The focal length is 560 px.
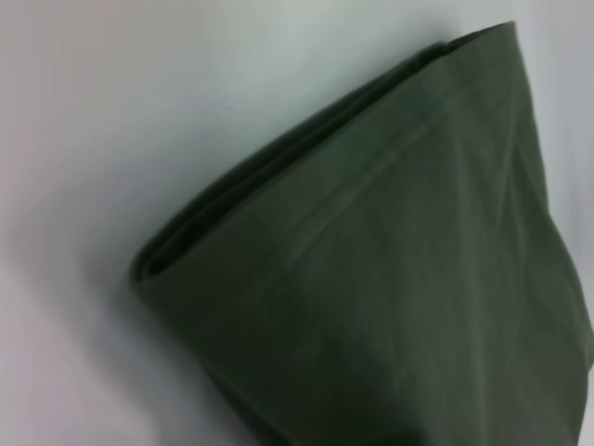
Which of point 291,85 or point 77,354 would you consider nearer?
point 77,354

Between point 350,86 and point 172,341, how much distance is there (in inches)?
5.21

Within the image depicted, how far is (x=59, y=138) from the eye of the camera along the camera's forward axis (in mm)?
135

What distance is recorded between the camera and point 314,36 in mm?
217

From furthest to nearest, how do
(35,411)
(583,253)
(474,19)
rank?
(583,253)
(474,19)
(35,411)

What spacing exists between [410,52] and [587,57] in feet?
1.335

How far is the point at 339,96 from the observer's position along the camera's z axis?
8.93 inches

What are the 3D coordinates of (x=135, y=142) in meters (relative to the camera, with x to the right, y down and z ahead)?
(-0.041, -0.022, 0.151)

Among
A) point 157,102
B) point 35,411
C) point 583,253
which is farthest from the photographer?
point 583,253

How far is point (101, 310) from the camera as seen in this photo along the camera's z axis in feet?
0.456

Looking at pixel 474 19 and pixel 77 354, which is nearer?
pixel 77 354

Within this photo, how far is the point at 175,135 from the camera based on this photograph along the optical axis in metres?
0.161

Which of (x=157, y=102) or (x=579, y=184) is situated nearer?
(x=157, y=102)

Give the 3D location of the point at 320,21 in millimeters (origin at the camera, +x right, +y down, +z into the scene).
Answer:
(12, -80, 221)

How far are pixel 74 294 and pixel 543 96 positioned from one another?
1.380 ft

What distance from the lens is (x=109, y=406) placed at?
139mm

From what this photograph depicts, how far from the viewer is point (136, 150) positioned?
0.494 ft

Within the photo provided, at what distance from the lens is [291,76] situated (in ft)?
0.671

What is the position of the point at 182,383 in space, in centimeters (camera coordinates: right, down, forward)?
(-3.0, 4.3, 15.5)

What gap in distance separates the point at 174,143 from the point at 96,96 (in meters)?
0.026

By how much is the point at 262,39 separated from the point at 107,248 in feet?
0.308

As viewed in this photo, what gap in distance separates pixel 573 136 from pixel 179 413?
0.479 metres

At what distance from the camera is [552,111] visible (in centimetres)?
46.9
